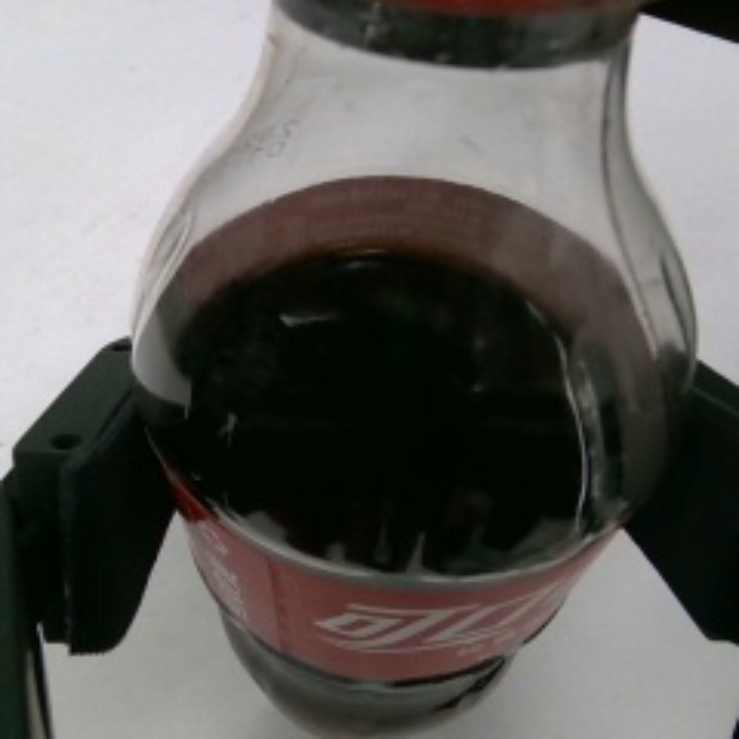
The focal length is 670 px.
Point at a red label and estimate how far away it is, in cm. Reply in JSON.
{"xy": [367, 626], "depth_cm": 8.0}
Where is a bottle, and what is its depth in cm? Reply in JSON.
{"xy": [414, 312], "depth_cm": 6.4}
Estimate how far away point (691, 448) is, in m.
0.086
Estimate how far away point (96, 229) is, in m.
0.270
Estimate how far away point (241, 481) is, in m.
0.072
